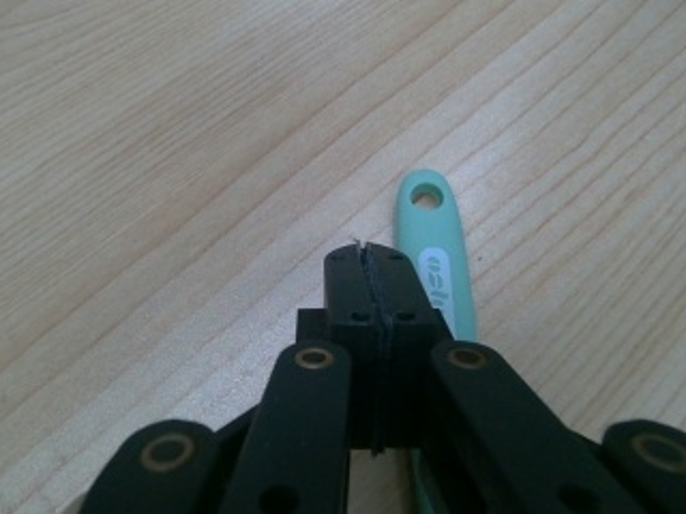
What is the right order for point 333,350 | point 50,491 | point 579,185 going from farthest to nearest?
point 579,185
point 50,491
point 333,350

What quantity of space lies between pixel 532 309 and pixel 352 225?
0.049 metres

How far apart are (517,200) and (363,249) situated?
0.157 ft

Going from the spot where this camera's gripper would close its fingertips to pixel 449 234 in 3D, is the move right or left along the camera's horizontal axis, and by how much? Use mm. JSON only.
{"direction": "right", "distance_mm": 23}

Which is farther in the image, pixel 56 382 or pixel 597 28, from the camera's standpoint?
pixel 597 28

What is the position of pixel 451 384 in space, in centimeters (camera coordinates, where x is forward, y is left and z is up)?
(6.7, -1.5, -1.8)

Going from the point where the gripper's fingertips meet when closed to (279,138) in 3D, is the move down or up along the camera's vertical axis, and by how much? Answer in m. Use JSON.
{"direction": "up", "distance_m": 0.042}

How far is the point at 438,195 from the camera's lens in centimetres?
12.3

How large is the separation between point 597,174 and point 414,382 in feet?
0.279

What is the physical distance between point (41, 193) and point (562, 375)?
0.147 meters

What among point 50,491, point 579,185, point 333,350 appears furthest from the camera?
point 579,185

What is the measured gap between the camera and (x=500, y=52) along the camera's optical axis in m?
0.140

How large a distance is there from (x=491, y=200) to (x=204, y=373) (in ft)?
0.283

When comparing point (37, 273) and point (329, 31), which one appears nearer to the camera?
point (37, 273)

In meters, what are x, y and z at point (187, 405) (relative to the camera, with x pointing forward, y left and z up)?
(0.110, 0.038, -0.036)

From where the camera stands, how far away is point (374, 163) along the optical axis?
130 millimetres

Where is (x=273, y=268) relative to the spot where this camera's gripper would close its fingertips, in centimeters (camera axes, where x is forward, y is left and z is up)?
(0.7, 2.1, 0.4)

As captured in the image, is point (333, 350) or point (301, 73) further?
point (301, 73)

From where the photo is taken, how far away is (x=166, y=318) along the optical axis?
117 millimetres

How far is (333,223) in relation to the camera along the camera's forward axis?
12.4 cm

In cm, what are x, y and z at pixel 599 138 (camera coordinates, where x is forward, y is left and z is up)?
(13.1, -7.0, 3.2)

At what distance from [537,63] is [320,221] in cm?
8.0

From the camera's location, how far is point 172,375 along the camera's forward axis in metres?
0.112

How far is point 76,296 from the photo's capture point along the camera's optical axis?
11.9cm

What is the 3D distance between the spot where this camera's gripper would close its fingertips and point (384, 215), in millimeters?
23

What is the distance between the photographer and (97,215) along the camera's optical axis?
127 millimetres

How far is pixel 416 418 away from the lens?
80 mm
